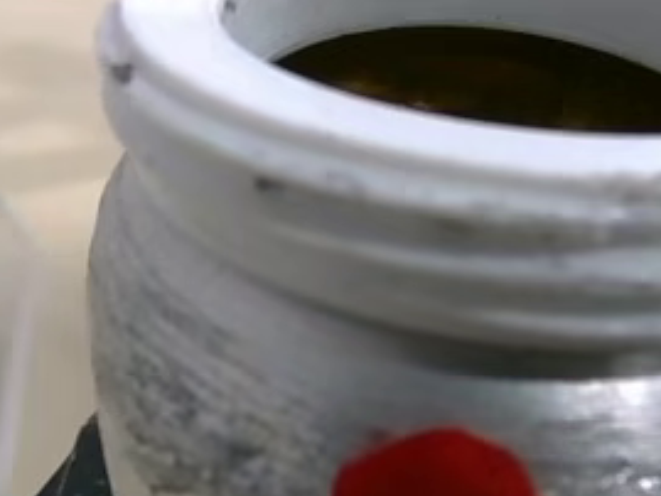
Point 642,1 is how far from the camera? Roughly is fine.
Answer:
7 cm
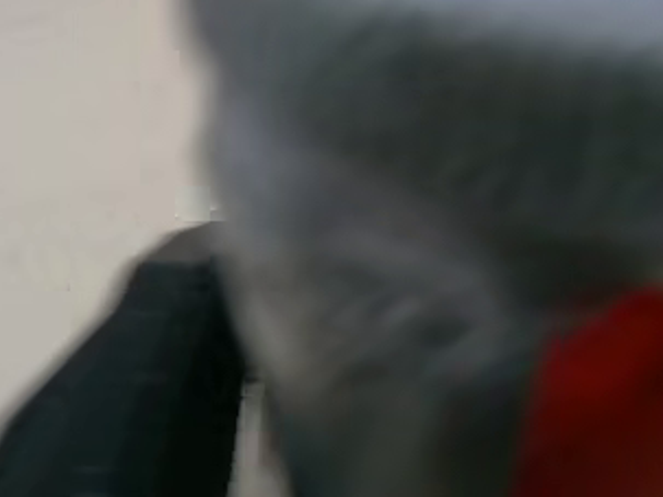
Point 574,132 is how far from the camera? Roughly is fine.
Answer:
6 cm
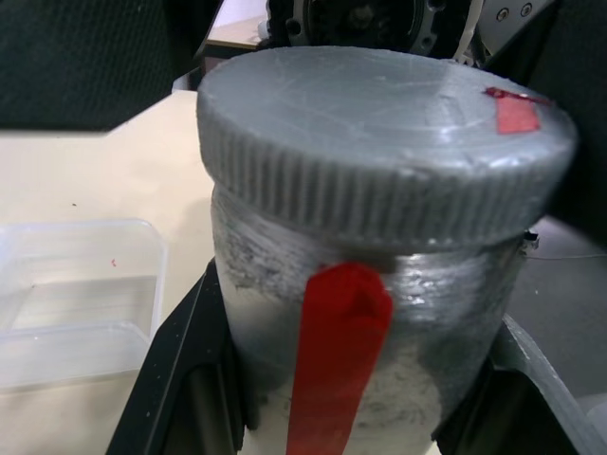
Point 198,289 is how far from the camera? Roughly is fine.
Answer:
7 cm
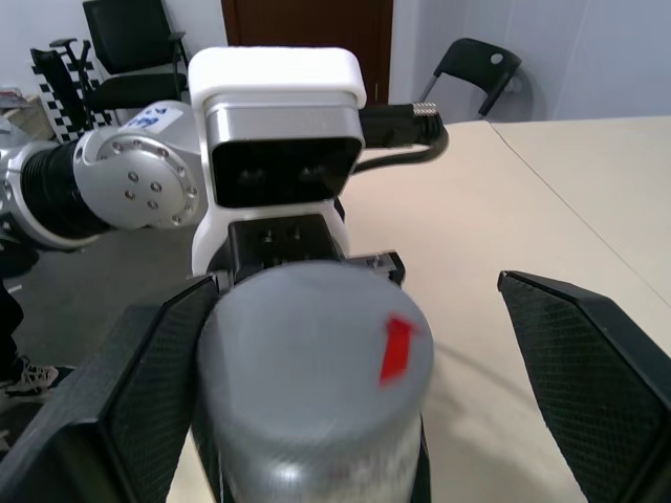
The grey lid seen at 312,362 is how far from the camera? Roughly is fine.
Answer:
8 cm
